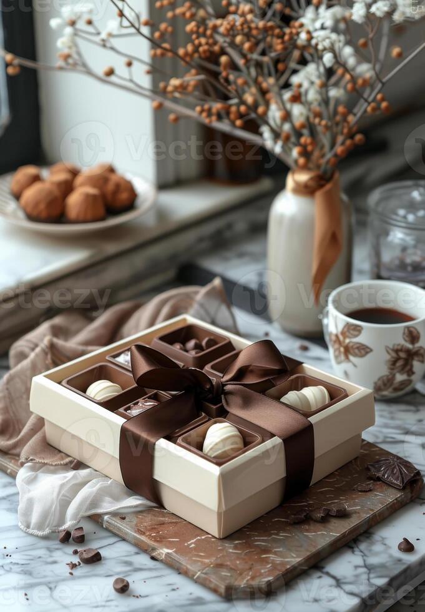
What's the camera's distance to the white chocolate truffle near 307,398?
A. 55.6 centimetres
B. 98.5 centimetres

B.

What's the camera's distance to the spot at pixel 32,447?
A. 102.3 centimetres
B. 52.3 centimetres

A.

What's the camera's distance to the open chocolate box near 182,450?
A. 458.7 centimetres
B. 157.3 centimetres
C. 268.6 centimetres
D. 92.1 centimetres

D.

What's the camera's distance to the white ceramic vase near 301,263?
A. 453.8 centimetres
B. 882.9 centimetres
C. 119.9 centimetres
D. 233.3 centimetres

C.

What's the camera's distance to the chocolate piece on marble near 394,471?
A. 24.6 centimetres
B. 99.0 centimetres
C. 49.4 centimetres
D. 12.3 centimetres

B.

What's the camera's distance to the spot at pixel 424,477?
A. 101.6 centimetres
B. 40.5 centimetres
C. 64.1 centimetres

A.

